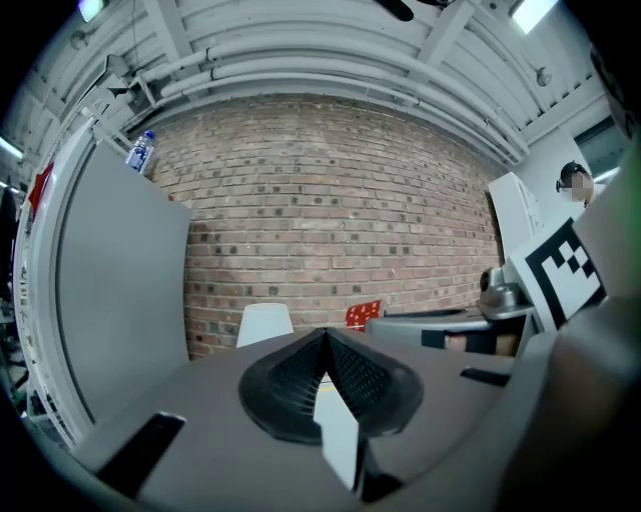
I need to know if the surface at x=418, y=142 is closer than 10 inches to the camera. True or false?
False.
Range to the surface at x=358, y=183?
29.0 inches.
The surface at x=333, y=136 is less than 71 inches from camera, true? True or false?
True.
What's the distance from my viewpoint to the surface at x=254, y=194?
26.2 inches.
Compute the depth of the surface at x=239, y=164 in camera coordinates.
26.7 inches.
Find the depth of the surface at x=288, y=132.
29.2 inches.
